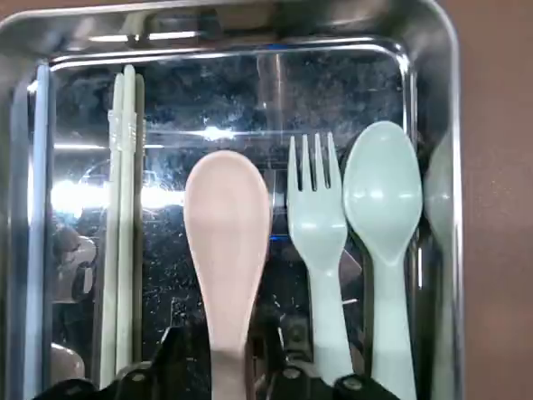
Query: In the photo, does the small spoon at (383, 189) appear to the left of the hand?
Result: No.
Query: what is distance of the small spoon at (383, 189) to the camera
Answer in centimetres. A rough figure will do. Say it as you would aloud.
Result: Fourteen centimetres.
